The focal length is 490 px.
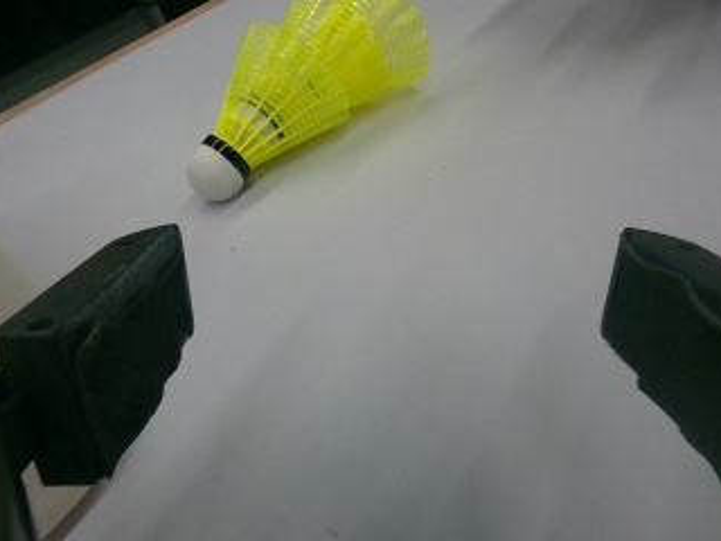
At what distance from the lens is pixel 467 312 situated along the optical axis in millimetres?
162

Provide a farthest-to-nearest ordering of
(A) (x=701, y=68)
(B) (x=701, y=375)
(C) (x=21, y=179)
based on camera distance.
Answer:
(C) (x=21, y=179) → (A) (x=701, y=68) → (B) (x=701, y=375)

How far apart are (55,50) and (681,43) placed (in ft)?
5.913

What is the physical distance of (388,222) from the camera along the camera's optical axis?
0.203m

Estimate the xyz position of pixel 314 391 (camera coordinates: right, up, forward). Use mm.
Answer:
(-14, -38, 152)

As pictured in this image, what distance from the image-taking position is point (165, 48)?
42.8cm

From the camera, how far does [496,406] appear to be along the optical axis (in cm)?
13.7

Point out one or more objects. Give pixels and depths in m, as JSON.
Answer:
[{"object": "shuttlecock", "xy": [316, 77], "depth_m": 0.232}]

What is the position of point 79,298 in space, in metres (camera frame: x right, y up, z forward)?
(-0.042, -0.004, 0.073)

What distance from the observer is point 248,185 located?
0.244m

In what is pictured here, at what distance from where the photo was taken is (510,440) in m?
0.129

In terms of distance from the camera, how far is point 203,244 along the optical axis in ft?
0.712

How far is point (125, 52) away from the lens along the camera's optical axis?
0.467 metres

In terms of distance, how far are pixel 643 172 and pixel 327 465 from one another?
0.537ft

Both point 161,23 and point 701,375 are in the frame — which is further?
point 161,23

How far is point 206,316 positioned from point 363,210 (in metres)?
0.078

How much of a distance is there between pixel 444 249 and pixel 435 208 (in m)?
0.025

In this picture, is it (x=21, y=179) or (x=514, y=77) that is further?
(x=21, y=179)
